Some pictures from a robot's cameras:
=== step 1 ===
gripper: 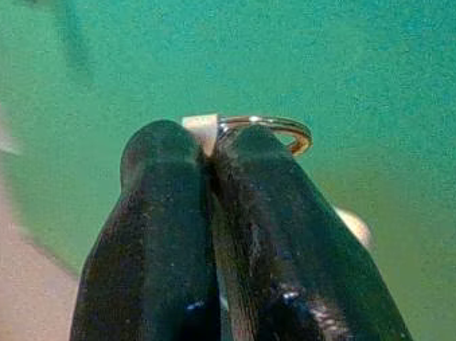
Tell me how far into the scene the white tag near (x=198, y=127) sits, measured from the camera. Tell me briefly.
It's 9.8 cm away.
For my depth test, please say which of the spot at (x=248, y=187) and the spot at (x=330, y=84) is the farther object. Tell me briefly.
That's the spot at (x=330, y=84).
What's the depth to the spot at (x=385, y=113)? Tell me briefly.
That's 14.9 cm.
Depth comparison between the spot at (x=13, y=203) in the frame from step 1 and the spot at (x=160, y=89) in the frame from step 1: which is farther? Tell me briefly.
It would be the spot at (x=13, y=203) in the frame from step 1.
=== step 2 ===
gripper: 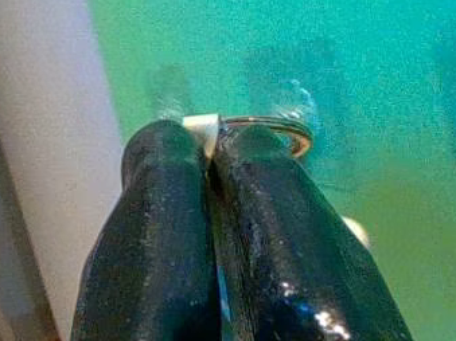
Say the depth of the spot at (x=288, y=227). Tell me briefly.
Close to 6.7 cm.
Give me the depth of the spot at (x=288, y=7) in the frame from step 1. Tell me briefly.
Depth: 15.2 cm.
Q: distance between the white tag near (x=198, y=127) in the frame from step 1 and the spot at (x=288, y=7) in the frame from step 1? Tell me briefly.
7.0 cm or so.
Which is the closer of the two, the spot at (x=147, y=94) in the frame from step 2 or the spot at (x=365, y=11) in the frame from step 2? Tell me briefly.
The spot at (x=365, y=11) in the frame from step 2 sits closer.
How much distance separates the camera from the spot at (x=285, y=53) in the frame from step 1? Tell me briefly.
Close to 16.0 cm.
